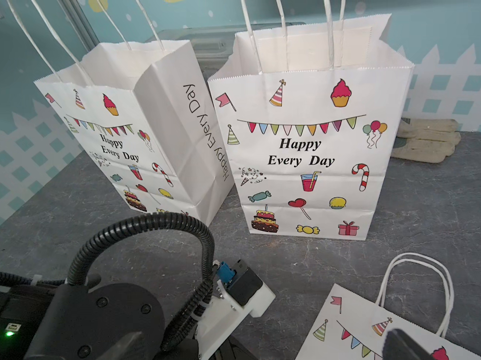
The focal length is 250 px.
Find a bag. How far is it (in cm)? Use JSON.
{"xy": [132, 101], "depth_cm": 31.0}
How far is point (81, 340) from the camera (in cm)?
15.4
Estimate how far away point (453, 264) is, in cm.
38.2
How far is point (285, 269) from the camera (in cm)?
41.9
